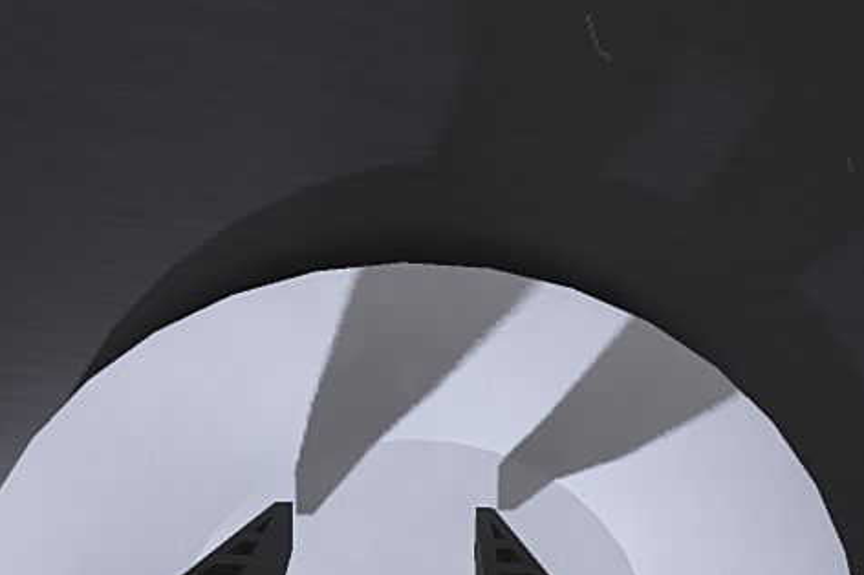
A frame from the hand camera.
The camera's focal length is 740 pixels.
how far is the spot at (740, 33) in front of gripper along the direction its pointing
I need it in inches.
0.4 inches
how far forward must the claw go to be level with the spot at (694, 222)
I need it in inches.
0.4 inches
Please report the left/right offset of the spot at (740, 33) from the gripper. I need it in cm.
right 7.2 centimetres
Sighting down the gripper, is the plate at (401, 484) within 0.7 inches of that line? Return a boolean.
true
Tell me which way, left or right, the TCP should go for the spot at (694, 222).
right
